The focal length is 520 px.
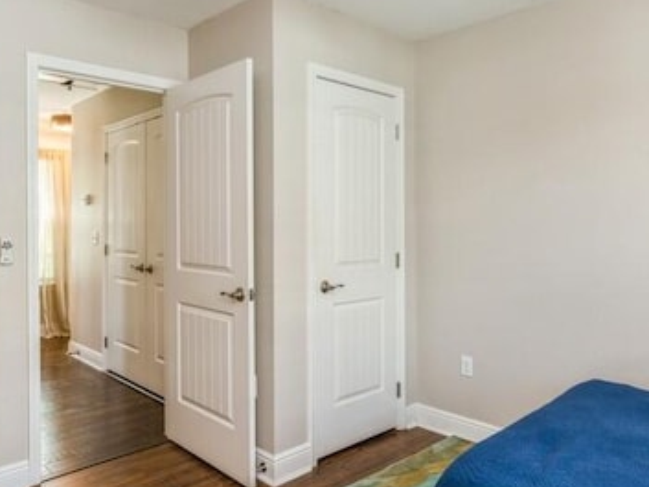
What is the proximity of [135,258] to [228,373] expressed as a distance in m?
1.79

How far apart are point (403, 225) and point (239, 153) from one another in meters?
1.34

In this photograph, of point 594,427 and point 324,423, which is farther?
point 324,423

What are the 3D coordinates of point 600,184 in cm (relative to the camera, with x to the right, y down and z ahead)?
(136, -31, 284)

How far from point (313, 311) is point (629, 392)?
1.42m

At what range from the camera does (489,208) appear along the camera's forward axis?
3.22 meters

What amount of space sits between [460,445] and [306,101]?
2.15 metres

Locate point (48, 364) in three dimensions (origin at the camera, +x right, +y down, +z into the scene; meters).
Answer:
(-2.47, 1.08, 4.46)

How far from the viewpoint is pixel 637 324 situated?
109 inches

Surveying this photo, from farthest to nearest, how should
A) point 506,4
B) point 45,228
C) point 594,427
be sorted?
point 45,228 > point 506,4 > point 594,427

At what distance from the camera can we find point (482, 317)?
329 cm

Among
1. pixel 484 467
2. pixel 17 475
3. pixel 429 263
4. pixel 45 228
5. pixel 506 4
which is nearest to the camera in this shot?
pixel 484 467

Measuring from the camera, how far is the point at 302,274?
2.80 metres

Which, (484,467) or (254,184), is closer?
(484,467)

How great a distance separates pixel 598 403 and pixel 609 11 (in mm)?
1865

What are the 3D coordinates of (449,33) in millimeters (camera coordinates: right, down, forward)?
(763, -1322, 3313)

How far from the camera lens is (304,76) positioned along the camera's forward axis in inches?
108

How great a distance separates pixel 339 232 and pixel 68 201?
12.9 ft

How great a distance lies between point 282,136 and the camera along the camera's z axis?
2.65 metres

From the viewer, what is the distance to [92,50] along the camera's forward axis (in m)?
2.64

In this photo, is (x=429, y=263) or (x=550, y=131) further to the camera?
(x=429, y=263)

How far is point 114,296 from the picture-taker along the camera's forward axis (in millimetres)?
4272

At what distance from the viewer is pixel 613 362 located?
2.86 m
